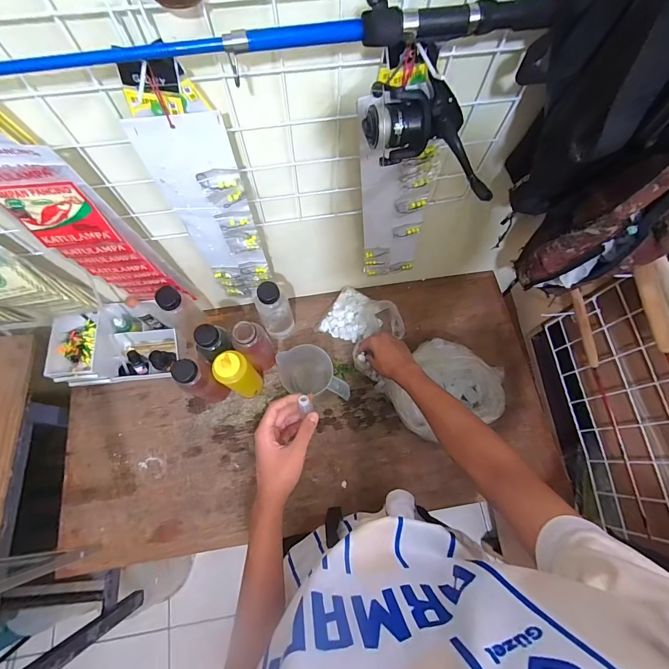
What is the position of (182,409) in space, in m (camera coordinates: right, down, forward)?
(-0.321, 0.158, 0.742)

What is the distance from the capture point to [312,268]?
0.745 m

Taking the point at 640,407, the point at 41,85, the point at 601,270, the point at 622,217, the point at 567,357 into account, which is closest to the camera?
the point at 41,85

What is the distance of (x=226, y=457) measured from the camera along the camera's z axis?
715 millimetres

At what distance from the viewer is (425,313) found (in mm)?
822

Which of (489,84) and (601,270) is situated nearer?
(489,84)

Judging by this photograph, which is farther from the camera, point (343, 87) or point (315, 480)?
point (315, 480)

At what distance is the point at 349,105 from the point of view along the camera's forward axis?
0.389 meters

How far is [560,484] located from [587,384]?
0.204 metres

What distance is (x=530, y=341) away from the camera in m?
0.883

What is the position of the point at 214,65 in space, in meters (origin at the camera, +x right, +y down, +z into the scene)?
(-0.116, -0.262, 0.342)

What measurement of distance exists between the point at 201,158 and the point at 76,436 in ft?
2.084

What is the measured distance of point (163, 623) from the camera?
4.005ft

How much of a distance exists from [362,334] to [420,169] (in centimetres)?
39.3

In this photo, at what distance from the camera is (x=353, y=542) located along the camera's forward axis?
0.400m

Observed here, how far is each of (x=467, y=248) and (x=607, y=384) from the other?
0.368 metres

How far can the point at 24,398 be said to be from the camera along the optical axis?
2.232 ft

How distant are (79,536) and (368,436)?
1.883 ft

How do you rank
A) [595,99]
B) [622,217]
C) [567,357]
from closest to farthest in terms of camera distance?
[595,99]
[622,217]
[567,357]

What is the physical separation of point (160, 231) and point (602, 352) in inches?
31.77

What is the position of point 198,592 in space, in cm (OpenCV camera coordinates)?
(-49.9, 94.5, 128.9)

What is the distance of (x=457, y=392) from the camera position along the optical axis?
0.736 meters

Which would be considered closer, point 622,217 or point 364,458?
point 622,217
